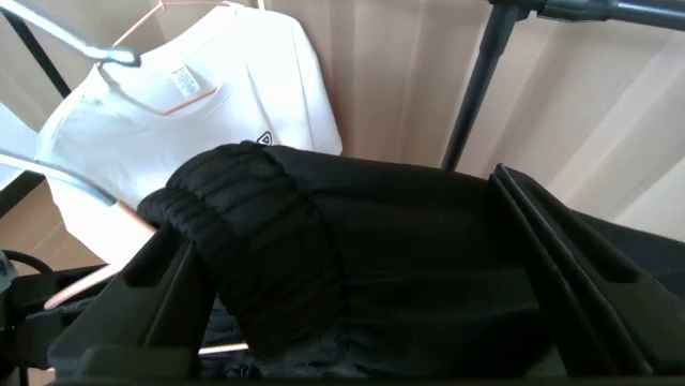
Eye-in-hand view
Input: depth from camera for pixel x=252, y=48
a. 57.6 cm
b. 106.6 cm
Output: a
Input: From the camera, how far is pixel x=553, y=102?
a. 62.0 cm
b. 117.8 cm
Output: a
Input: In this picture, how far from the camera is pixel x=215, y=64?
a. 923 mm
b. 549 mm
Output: b
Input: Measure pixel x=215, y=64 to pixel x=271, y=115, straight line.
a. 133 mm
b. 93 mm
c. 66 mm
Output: a
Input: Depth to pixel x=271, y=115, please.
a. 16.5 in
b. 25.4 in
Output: b
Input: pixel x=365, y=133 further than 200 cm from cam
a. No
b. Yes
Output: a
